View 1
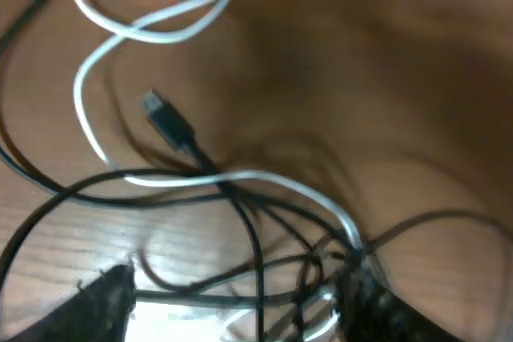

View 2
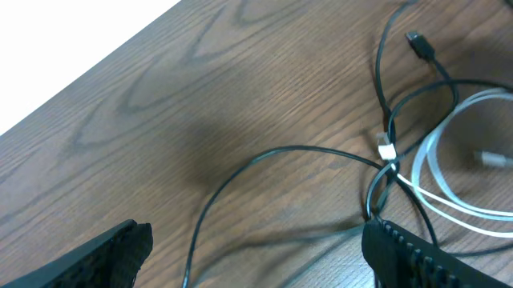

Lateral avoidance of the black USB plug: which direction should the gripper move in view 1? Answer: right
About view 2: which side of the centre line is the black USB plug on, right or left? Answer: right
